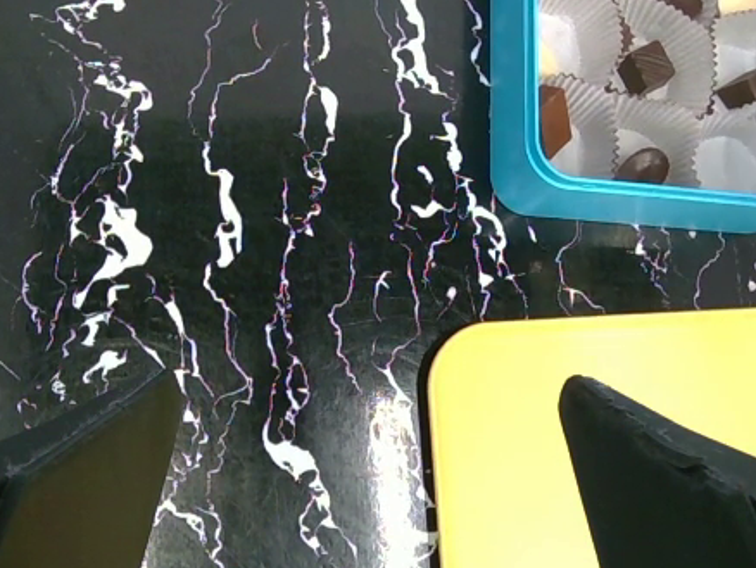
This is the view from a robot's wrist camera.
With respect to the gripper tips, the lateral displacement of the dark round chocolate at pixel x=649, y=166 is 15.5 centimetres right.
Along where the gripper points, the separation between its tips and the blue box at pixel x=532, y=187 is 18.9 centimetres.
To line the gripper up with the blue box at pixel x=532, y=187, it needs to move 8.0 centimetres right.
Along where the gripper points, the separation between its tips and the dark round chocolate at pixel x=649, y=166 is 22.7 centimetres.
